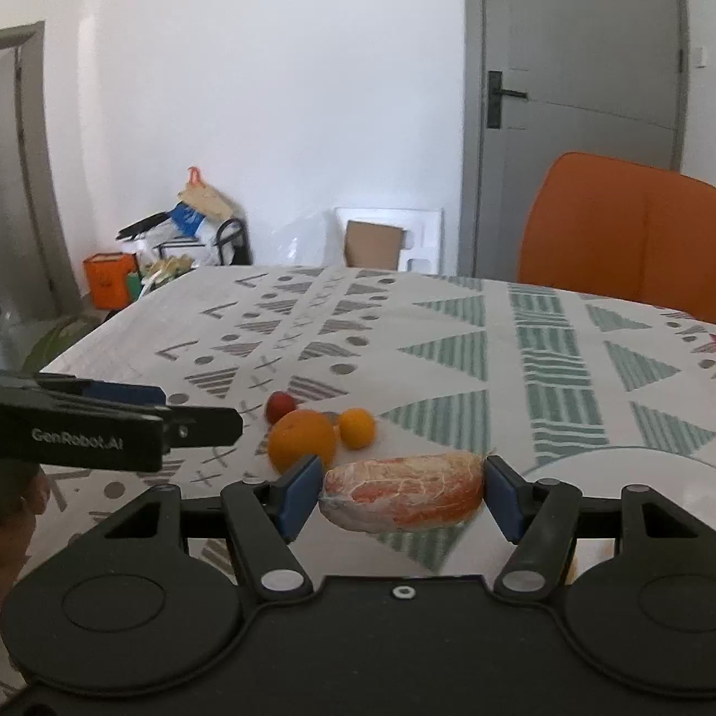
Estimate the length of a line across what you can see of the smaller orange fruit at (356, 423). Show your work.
Actual size ≈ 2.6 cm
Opposite edges: (353, 408), (361, 448)
Size in the image = √((361 − 353)² + (448 − 408)²) = 41 px
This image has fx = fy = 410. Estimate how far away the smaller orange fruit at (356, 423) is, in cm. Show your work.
Depth = focal length × actual size / size in the image = 410 × 2.6 / 41 = 26.0 cm
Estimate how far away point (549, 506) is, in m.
0.082
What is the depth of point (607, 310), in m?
0.414
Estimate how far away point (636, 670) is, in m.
0.034
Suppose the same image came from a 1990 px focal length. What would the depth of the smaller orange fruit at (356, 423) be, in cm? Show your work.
Depth = focal length × actual size / size in the image = 1990 × 2.6 / 41 = 126.2 cm
